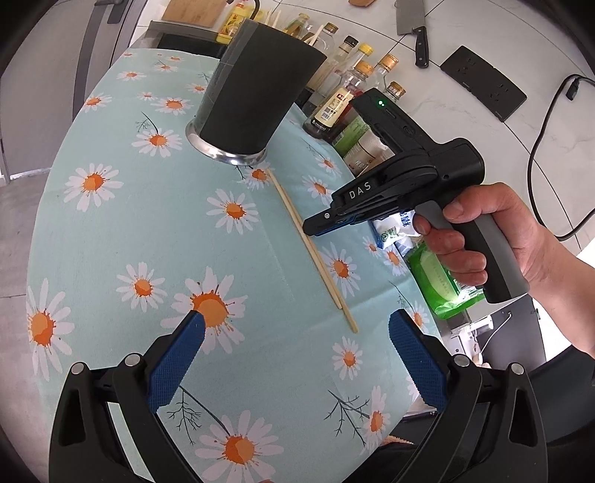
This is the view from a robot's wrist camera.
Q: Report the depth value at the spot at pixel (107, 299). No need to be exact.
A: The spot at pixel (107, 299) sits about 11 centimeters away.
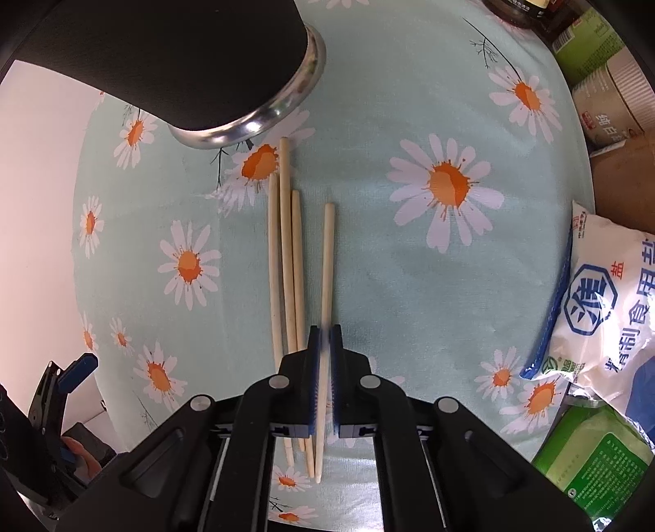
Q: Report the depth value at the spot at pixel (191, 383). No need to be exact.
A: The spot at pixel (191, 383) sits about 15 centimeters away.
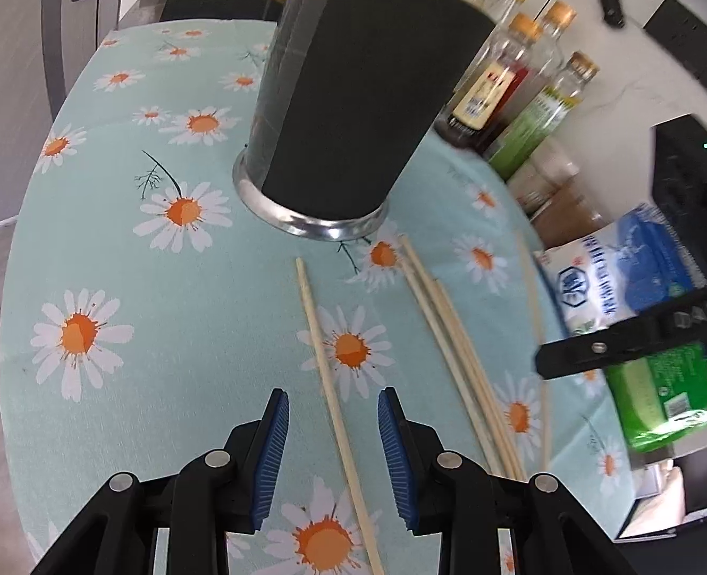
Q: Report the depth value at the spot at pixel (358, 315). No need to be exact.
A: The spot at pixel (358, 315) sits about 19 centimeters away.
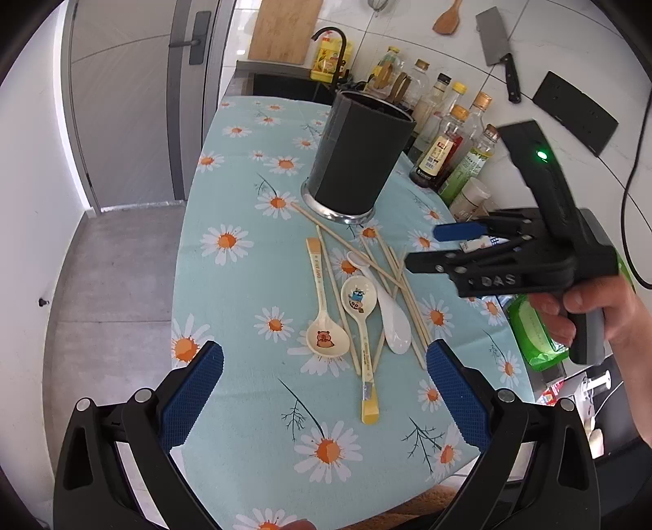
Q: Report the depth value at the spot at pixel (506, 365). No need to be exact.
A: The spot at pixel (506, 365) sits about 29 centimeters away.
